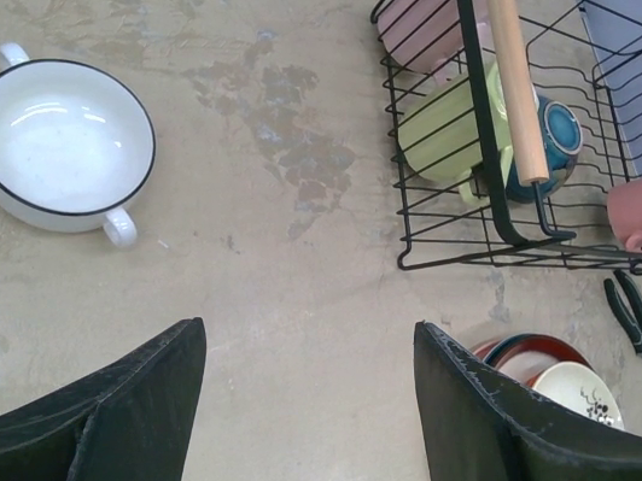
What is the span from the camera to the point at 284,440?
0.408 meters

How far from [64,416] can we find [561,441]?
0.238 feet

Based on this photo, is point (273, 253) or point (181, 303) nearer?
point (181, 303)

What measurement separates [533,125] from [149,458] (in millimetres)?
311

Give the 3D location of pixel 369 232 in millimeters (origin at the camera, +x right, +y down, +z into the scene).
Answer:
(47, -8, 495)

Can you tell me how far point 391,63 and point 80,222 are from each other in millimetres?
365

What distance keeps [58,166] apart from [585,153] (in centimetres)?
63.7

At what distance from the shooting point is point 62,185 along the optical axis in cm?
37.0

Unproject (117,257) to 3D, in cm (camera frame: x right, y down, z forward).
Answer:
(-14.8, 1.2, 38.3)

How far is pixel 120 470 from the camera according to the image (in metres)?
0.089

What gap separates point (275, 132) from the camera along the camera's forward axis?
47.2 cm

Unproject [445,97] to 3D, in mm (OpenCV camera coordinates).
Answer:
(109, -125, 451)

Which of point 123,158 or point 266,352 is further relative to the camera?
point 266,352

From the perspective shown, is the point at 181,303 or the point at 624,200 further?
the point at 624,200

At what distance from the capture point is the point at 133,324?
37.7 centimetres

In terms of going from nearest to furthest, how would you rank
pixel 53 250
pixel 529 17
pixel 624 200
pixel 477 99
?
pixel 53 250 < pixel 477 99 < pixel 624 200 < pixel 529 17

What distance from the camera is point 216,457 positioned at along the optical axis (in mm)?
381

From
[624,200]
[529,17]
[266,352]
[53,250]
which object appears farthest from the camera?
[529,17]

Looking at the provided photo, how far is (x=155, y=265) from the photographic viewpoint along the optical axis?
0.394 metres

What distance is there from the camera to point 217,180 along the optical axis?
0.435 metres

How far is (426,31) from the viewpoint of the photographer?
482 mm

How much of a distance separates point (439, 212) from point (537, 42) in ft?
1.110

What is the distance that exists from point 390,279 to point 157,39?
0.294 m
